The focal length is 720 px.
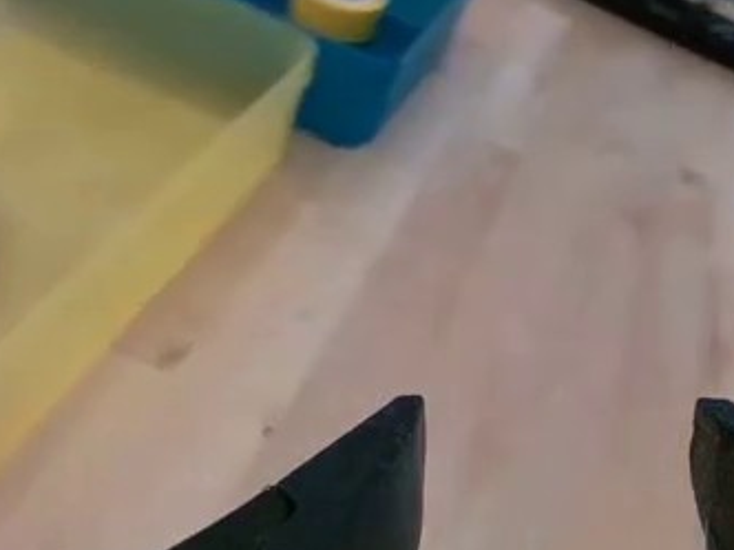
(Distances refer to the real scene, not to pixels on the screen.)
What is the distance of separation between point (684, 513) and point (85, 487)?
0.809 ft

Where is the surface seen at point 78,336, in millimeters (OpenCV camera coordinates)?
(-100, 22, 271)

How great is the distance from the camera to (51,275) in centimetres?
32.7

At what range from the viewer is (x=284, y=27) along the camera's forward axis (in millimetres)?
370

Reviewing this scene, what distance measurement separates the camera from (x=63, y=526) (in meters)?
0.26

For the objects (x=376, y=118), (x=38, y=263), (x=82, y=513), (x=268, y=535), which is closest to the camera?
(x=268, y=535)

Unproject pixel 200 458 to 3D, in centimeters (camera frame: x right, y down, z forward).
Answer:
(-6.2, 7.0, 28.3)

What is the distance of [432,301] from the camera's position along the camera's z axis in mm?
362

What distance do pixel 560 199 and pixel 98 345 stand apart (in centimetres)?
27.7

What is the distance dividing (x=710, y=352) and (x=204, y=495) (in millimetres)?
275

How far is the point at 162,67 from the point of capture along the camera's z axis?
16.54 inches

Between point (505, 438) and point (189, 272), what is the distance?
0.531 feet

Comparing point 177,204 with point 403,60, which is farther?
point 403,60

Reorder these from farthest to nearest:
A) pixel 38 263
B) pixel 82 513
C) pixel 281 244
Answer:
pixel 281 244 > pixel 38 263 > pixel 82 513

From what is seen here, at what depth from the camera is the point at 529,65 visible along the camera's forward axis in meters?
0.55

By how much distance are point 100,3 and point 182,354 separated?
0.21m

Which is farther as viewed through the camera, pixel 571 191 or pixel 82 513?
pixel 571 191

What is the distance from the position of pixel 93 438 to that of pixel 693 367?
0.949 feet

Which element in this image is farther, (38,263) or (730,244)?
(730,244)

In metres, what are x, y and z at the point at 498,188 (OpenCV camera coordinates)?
(0.082, -0.053, 0.434)

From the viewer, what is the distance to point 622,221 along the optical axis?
440mm

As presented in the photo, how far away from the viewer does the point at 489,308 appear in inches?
14.42

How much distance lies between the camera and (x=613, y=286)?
1.304 ft
